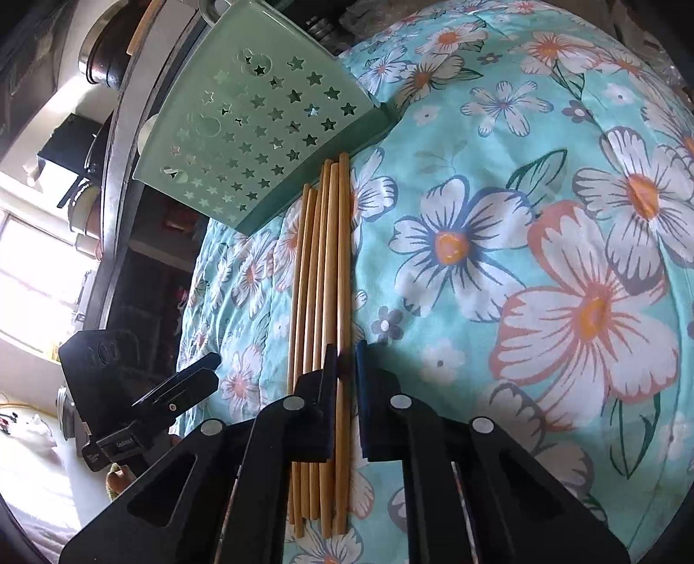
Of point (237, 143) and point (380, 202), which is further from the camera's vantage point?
point (237, 143)

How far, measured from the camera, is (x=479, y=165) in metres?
0.10

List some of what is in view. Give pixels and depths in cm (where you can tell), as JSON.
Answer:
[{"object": "dark pot", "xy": [100, 57]}, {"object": "mint-green star-holed utensil holder", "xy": [260, 130], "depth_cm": 16.2}, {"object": "grey counter", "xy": [126, 143]}]

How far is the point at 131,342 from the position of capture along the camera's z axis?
1.13 meters

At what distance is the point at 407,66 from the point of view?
0.538 ft

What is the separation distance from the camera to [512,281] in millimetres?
82

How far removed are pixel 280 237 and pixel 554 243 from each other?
18.5 cm

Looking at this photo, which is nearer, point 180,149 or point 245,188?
point 180,149

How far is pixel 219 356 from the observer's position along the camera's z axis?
0.24m

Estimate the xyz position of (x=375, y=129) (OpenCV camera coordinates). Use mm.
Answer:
(22, -112, 165)

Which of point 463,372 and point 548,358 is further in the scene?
point 463,372

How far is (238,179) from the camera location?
0.651 feet

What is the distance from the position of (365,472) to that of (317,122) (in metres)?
0.21

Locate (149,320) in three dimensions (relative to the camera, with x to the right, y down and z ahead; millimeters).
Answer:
(-1113, 191, 1221)

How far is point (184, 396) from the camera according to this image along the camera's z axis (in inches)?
5.84

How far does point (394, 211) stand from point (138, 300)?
157.9 cm

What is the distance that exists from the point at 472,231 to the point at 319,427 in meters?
0.09

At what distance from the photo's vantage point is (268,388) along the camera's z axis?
16.7 centimetres
